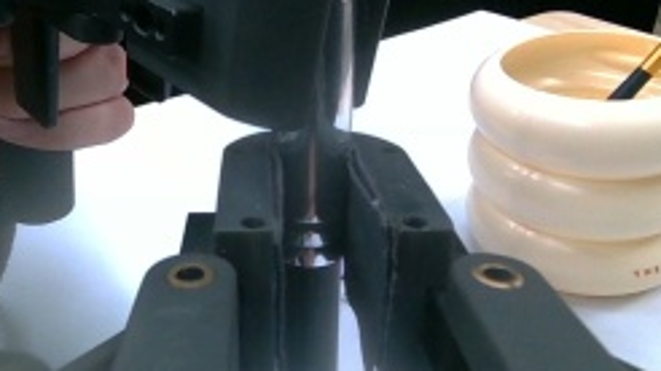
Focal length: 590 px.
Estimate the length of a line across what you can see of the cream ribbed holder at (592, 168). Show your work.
Actual size ≈ 12.5 cm
Edges: (598, 294), (604, 34)
Apparent size = √((604 - 598)² + (294 - 34)²) = 260 px
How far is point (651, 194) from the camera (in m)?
0.233
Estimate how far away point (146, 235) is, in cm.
36.4
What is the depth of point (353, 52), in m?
0.080
